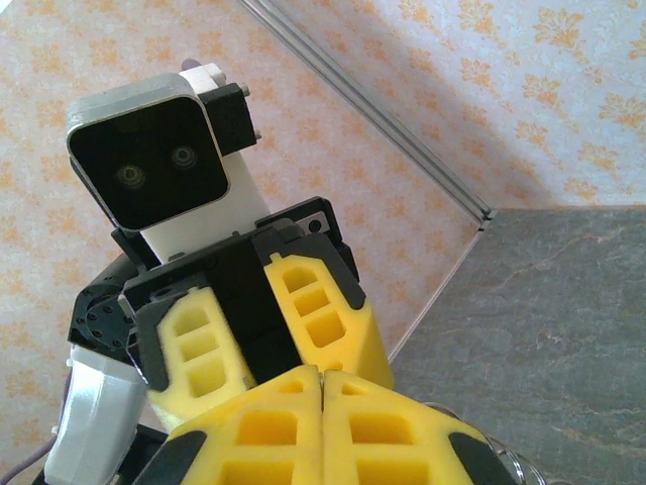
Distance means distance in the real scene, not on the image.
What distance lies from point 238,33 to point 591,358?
77.1cm

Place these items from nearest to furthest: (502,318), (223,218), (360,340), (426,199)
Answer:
1. (360,340)
2. (223,218)
3. (502,318)
4. (426,199)

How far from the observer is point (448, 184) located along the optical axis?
0.85 m

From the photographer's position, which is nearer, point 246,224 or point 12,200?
point 246,224

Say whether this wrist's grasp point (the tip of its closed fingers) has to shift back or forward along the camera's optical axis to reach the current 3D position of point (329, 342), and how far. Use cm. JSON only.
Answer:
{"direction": "forward", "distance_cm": 2.5}

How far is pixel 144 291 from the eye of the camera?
145 mm

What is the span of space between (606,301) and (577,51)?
0.977 ft

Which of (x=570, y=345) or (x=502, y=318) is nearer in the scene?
(x=570, y=345)

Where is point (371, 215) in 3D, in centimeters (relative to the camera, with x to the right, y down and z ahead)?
(9.6, -5.0, 84.3)

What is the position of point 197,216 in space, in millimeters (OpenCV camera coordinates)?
(-50, -9, 151)

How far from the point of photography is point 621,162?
50.2 cm

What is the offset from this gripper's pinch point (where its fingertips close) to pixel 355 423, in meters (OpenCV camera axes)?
(0.005, -0.003, -0.024)

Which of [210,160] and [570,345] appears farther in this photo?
[570,345]

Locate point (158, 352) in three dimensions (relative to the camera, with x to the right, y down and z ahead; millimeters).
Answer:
(-50, 33, 116)

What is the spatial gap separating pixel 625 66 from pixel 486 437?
0.45 metres

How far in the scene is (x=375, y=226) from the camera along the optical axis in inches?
33.38

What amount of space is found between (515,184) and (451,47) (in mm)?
304

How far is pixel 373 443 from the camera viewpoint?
7.3cm

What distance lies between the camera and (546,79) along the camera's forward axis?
472 mm

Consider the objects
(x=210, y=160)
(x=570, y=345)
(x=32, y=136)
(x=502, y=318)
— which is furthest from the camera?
(x=32, y=136)

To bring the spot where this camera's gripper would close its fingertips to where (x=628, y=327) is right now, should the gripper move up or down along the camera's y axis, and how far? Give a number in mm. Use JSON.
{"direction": "down", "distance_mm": 66}

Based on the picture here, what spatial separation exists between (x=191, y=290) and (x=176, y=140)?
5.0 centimetres

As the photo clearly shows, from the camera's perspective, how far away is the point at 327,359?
0.11 m

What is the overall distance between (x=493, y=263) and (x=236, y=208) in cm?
66.0

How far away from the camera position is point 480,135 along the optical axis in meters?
0.66

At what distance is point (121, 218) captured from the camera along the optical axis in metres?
0.13

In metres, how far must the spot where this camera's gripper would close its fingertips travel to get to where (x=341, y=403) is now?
0.02
